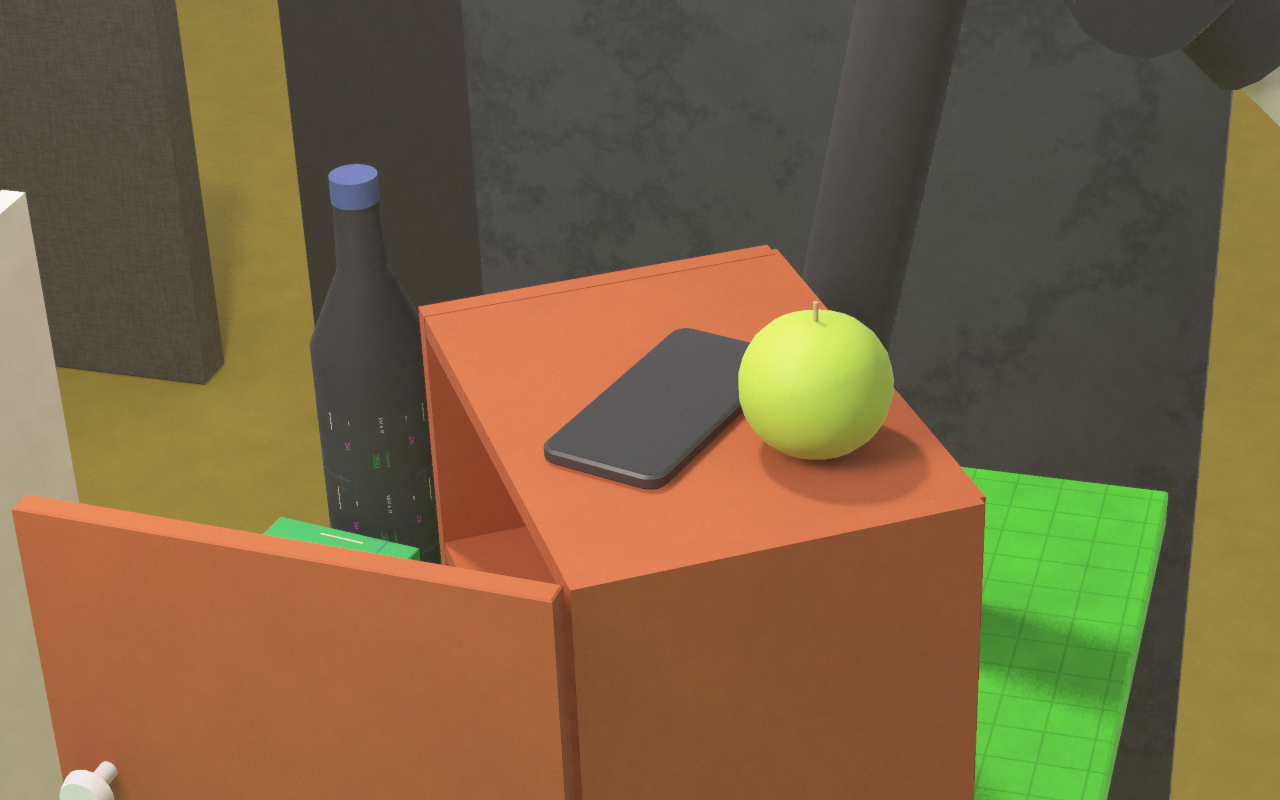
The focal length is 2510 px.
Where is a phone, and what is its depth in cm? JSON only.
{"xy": [656, 412], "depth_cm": 124.6}
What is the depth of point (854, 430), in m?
1.19
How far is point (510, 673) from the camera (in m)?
1.15
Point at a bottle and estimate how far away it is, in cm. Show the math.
Location: (372, 383)
Edges: (349, 165), (383, 539)
Apparent size = sqrt((383 - 349)^2 + (539 - 165)^2) = 376 px
Physical size: about 24.8 cm
Depth = focal length * physical size / apparent size = 2510 * 24.8 / 376 = 165.6 cm
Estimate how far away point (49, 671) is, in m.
1.25
